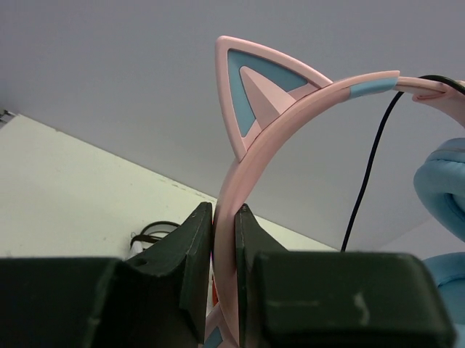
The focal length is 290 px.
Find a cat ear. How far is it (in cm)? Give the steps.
Pixel: (260, 81)
Opposite edges: (216, 40), (280, 115)
Apparent size = √((280 - 216)² + (115 - 40)²) = 99 px
Actual size ≈ 4.0 cm
Depth = focal length × actual size / apparent size = 290 × 4.0 / 99 = 11.7 cm
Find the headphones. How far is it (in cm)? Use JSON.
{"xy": [272, 93], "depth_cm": 12.1}
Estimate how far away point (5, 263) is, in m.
0.035
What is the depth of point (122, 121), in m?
0.683
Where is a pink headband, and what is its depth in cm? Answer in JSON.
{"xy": [281, 112], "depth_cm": 12.2}
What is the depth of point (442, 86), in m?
0.123
